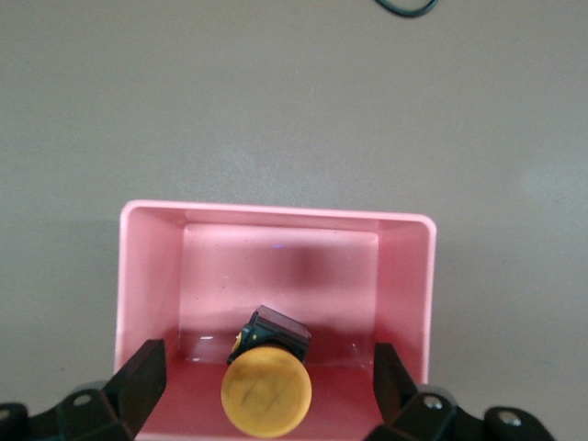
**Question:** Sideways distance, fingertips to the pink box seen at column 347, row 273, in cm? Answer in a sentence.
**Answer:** I need to move sideways to line up with the pink box seen at column 347, row 273, and the move is 4.5 centimetres to the right.

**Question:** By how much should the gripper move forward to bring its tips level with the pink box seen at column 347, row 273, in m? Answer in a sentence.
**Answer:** In the gripper's forward direction, the gap from the tips to the pink box seen at column 347, row 273 measures 0.070 metres.

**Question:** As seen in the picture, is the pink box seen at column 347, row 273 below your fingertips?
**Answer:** No.

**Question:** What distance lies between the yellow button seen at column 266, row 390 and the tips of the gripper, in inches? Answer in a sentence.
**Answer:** Right now, the yellow button seen at column 266, row 390 is 0.7 inches from the gripper tips.

